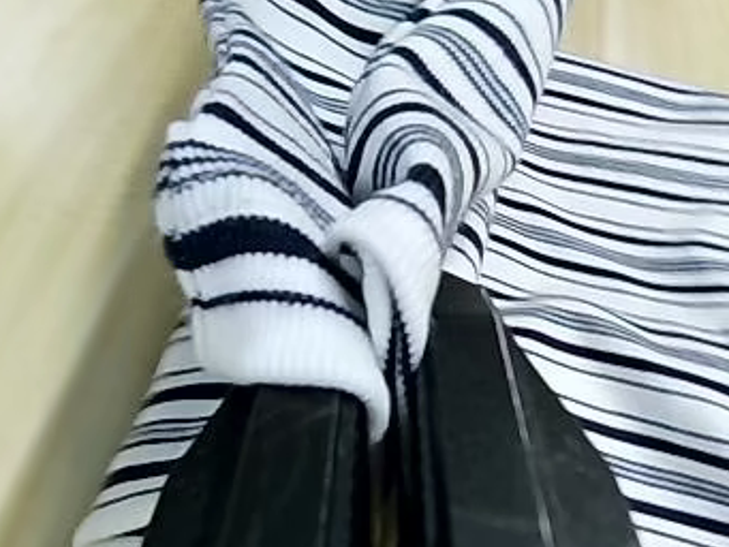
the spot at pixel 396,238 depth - 7 cm
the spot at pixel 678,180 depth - 22 cm
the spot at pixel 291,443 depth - 6 cm
